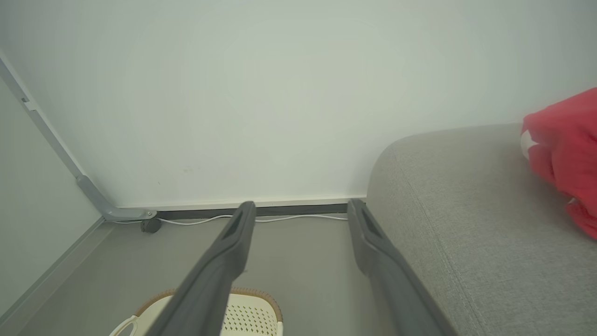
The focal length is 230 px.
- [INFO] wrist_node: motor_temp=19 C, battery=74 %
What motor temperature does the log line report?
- 19 C
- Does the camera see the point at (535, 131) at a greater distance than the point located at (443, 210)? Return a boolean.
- False
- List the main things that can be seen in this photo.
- Gripper fingers, wall, floor, grey upholstered furniture, red fabric, cable, cream object with holes
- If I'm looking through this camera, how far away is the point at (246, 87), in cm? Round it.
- About 59 cm from the camera.
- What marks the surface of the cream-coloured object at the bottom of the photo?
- Rows of small holes
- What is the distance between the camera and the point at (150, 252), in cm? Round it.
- About 78 cm from the camera.
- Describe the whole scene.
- Two dark gripper fingers reach into view over a grey floor, facing a plain white wall. A grey upholstered piece of furniture with red fabric on it is on the right, and a cream object with small holes sits at the bottom. A pale cable runs along the base of the wall.
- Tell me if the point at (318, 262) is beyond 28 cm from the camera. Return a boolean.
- True
